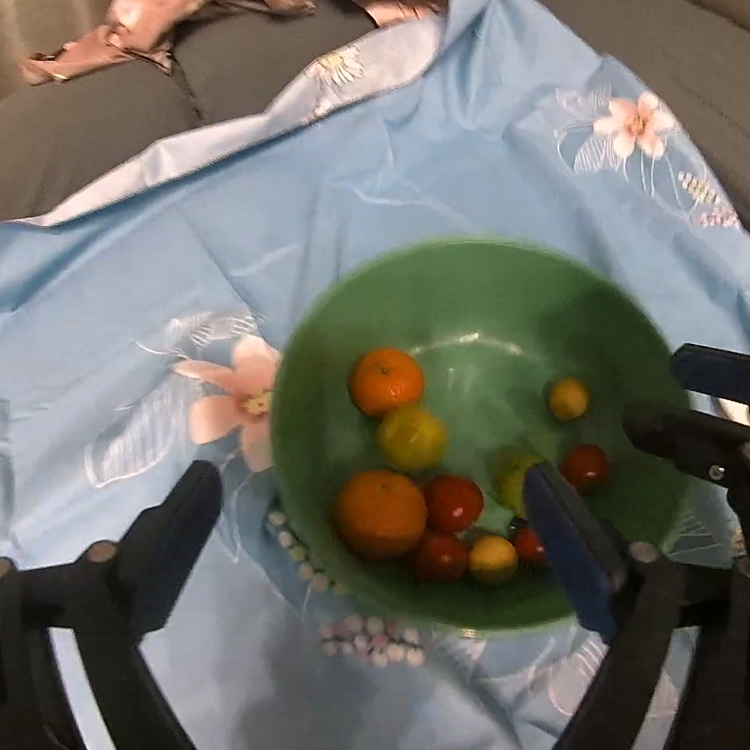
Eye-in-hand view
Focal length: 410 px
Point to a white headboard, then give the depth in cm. I don't see a white headboard.
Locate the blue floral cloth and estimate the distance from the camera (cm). <120, 291>, 32.6 cm
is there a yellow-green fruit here yes
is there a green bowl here yes
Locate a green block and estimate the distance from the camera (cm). This image doesn't seem to have a green block in it.
